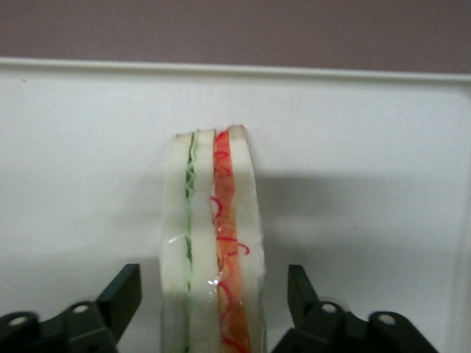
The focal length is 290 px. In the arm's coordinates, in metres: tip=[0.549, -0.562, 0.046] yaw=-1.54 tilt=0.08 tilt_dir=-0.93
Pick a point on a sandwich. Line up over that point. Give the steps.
Sandwich: pixel (213, 243)
Spot straight below the gripper: (216, 271)
Error right in the image ≈ 0.000 m
Error up in the image ≈ 0.025 m
Image right, in the arm's axes = (cos(yaw), sin(yaw)) = (cos(-1.54), sin(-1.54)) = (0.031, -1.000)
Image up, in the arm's axes = (-sin(yaw), cos(yaw)) = (1.000, 0.031)
Move = error right · image right + error up · image up = 0.000 · (0.031, -1.000) + 0.025 · (1.000, 0.031) = (0.025, 0.001) m
New position = tip + move = (0.549, -0.562) + (0.025, 0.001) = (0.574, -0.561) m
Distance to move = √(0.025² + 0.001²) = 0.025 m
Lined up before the move (within 0.02 m)? 0.025 ≥ 0.02, so no
